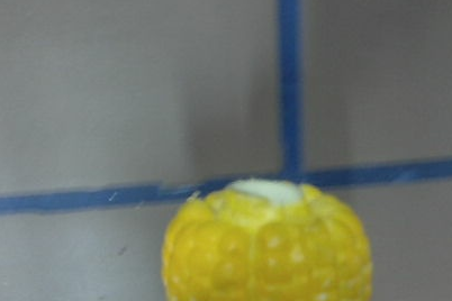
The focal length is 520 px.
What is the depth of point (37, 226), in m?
0.250
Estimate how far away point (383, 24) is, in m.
0.235
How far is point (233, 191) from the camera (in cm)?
12.8
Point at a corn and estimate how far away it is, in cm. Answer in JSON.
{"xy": [267, 260], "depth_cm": 11.0}
